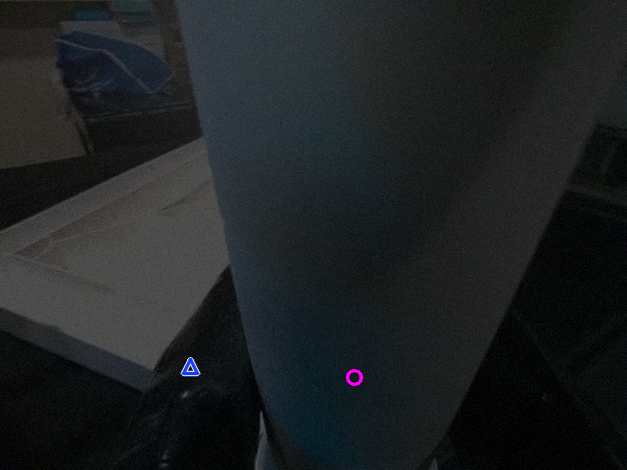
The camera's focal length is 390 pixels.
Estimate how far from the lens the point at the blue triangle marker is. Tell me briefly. 65mm, roughly.
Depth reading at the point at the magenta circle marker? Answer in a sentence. It's 61mm away.
